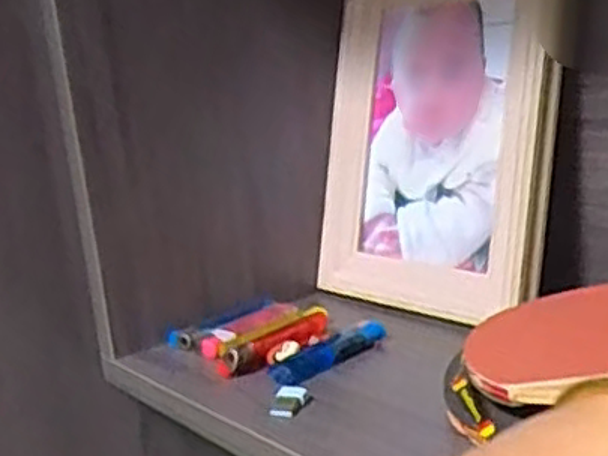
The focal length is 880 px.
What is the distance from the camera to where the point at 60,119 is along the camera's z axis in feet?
1.695

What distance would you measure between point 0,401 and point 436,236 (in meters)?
0.288

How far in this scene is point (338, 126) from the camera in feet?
2.072

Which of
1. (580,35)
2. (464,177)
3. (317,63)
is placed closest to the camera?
(580,35)

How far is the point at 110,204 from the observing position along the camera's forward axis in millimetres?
530

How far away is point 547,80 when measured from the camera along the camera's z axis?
1.611 ft

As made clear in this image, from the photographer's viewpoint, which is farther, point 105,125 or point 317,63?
point 317,63

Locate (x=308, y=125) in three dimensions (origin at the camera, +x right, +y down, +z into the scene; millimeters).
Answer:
(3, -73, 619)

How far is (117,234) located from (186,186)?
5.5 centimetres

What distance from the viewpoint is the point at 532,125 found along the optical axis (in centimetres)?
49.5

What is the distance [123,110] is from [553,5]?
0.257 metres

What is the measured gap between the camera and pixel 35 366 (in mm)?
535

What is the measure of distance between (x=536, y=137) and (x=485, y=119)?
50 millimetres

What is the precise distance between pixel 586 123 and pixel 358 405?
0.704ft

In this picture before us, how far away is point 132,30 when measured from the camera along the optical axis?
1.718 ft

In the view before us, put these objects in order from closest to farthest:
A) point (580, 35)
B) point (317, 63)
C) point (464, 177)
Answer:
point (580, 35) → point (464, 177) → point (317, 63)

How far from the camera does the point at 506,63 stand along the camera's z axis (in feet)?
1.719

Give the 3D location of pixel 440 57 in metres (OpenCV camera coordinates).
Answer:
(0.087, -0.109, 0.563)

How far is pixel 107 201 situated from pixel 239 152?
9.9 centimetres

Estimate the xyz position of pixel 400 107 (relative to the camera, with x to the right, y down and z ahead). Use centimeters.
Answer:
(6.4, -8.1, 58.9)

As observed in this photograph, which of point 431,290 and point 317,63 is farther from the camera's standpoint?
point 317,63

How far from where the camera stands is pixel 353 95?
62.2cm

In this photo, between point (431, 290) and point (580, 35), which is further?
point (431, 290)
